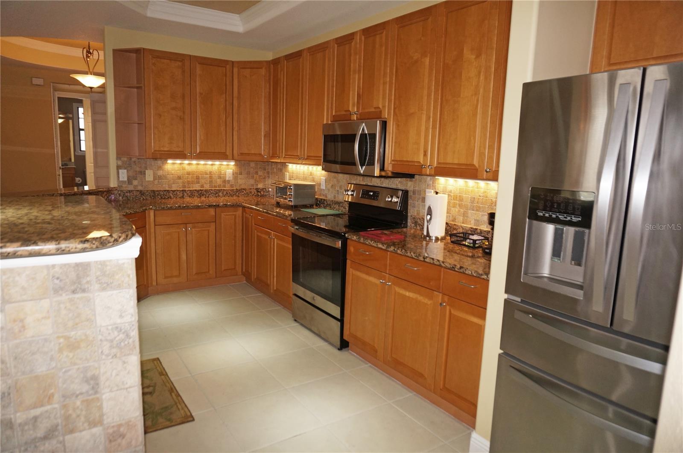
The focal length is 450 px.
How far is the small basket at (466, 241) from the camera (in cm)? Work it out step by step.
Edge pixels: (448, 235), (487, 243)
Actual size ≈ 25.7 cm
Size in pixels = √((487 − 448)² + (243 − 235)²) = 40 px
Depth = focal length × actual size ÷ size in pixels = 450 × 25.7 ÷ 40 = 289.1 cm
